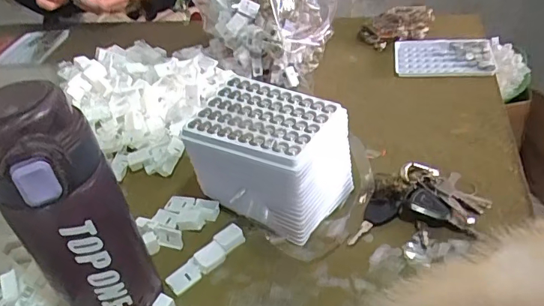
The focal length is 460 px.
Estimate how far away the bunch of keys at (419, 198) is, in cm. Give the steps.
Edge pixels: (365, 210), (492, 201)
Actual size ≈ 11.8 cm
Size in pixels = √((492 − 365)² + (210 − 201)²) = 127 px
Depth = focal length × actual size / size in pixels = 460 × 11.8 / 127 = 42.7 cm
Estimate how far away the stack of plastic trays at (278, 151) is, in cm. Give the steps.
Edge pixels: (199, 110), (351, 192)
Actual size ≈ 16.5 cm
Size in pixels = √((351 − 199)² + (192 − 110)²) = 173 px
Depth = focal length × actual size / size in pixels = 460 × 16.5 / 173 = 43.9 cm
